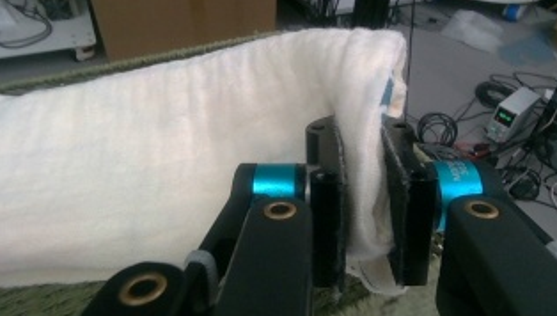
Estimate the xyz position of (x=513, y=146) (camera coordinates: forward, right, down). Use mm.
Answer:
(1363, 881, -41)

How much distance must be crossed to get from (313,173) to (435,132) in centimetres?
152.1

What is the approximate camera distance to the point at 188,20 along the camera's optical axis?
5.135 ft

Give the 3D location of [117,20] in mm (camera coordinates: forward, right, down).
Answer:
(1445, -585, -505)

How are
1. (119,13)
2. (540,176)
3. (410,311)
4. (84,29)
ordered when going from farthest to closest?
(84,29) > (119,13) > (540,176) > (410,311)

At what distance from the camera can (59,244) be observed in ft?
0.423

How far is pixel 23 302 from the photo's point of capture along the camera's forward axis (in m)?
0.282

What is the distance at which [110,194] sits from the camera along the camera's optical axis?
0.138 m

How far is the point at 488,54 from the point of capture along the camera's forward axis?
1.928m

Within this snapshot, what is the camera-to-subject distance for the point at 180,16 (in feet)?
5.050

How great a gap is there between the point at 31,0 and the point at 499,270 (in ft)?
7.090

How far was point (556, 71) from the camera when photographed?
182.1 cm

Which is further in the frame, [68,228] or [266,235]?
[68,228]

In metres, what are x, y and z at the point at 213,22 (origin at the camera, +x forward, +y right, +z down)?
(1.617, -0.268, -0.569)

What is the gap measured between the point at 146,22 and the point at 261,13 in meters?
0.486

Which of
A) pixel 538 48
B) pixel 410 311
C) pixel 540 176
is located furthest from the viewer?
pixel 538 48

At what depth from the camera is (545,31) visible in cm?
215.9

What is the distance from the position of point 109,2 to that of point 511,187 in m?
1.528

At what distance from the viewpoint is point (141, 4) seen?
4.725 feet

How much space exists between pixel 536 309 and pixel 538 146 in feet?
5.183

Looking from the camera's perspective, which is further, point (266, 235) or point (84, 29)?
point (84, 29)

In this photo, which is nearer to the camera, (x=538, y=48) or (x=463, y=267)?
(x=463, y=267)

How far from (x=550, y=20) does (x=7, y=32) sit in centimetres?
293.3
